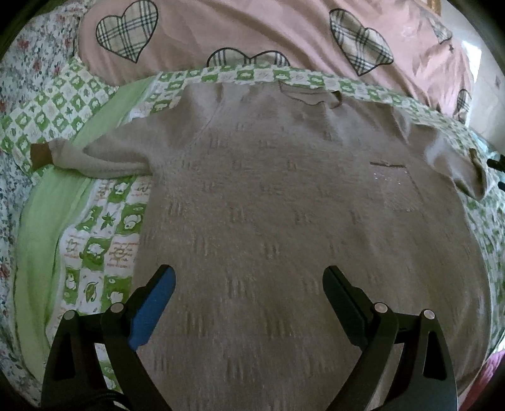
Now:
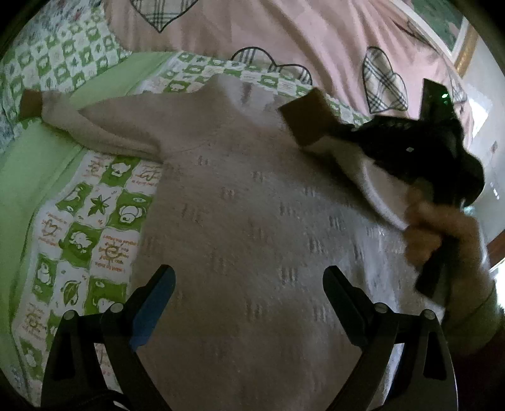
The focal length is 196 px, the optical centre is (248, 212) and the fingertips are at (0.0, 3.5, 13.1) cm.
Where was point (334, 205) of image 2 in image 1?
[322, 173]
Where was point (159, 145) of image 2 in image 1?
[148, 161]
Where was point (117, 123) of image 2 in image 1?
[114, 152]
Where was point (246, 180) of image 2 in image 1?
[225, 170]
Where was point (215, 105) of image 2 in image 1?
[192, 112]
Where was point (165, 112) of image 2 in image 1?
[152, 131]
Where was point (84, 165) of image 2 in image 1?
[94, 192]
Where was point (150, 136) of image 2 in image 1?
[140, 155]
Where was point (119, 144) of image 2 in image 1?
[118, 168]
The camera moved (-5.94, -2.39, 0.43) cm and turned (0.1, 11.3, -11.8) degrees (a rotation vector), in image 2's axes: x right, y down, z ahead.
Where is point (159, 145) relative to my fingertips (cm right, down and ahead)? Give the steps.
Match in image 1: (148, 161)
Lens distortion: large, but it has little effect on this depth
Corrected for the turn = (148, 161) rotated by (-0.1, -11.3, 11.8) degrees = (108, 129)
Disparity in x = 108 − 159 = -51 px
Pixels from centre = 108 − 248 = -140 px
Depth = (focal length × move right − pixels from centre × move ahead) ÷ disparity = (196 × (-5.94) − (-140) × 0.43) ÷ (-51) = (-1164.24 − (-60.2)) ÷ (-51) = -1104.04 ÷ (-51) = 21.6 cm
Right of the camera ≈ -11.1 cm
Down from the camera ≈ -8.4 cm
Offset = (right, down, depth) − fingertips = (-11.1, -8.4, 21.6) − (0.0, 3.5, 13.1) = (-11.1, -11.9, 8.5) cm
Between the fingers? no
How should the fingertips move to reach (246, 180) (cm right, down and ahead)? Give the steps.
Match in image 1: (225, 170)
Lens distortion: small
Corrected for the turn = (225, 170) rotated by (-0.1, -11.3, 11.8) degrees = (194, 161)
Disparity in x = 194 − 246 = -52 px
Pixels from centre = 194 − 248 = -54 px
Depth = (focal length × move right − pixels from centre × move ahead) ÷ disparity = (196 × (-5.94) − (-54) × 0.43) ÷ (-52) = (-1164.24 − (-23.22)) ÷ (-52) = -1141.02 ÷ (-52) = 21.9 cm
Right of the camera = (x − centre x) × depth ÷ focal length = (246 − 248) × 21.9 ÷ 196 = -0.2 cm
Down from the camera = (y − centre y) × depth ÷ focal length = (180 − 212) × 21.9 ÷ 196 = -3.6 cm
Offset = (right, down, depth) − fingertips = (-0.2, -3.6, 21.9) − (0.0, 3.5, 13.1) = (-0.2, -7.1, 8.8) cm
Between the fingers? no
